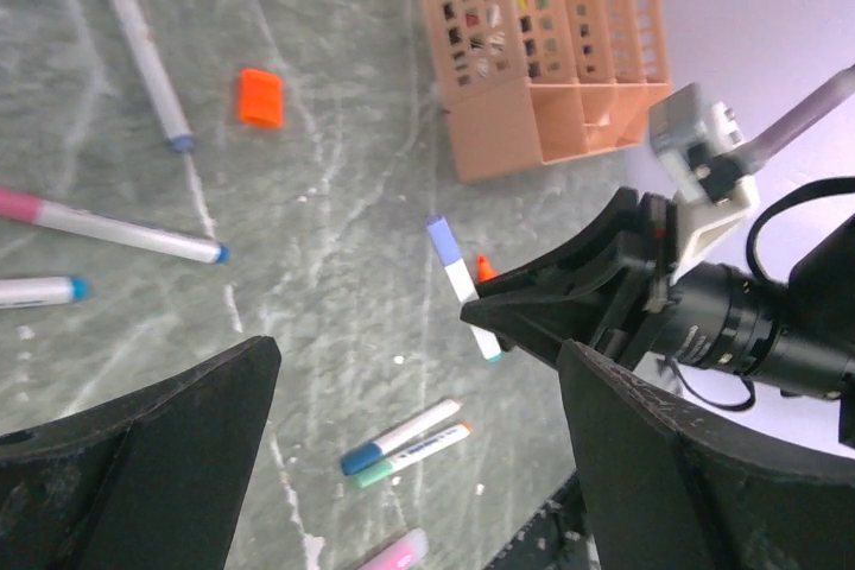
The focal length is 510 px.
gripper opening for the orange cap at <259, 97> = 2.9 cm
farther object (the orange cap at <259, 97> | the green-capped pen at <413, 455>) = the green-capped pen
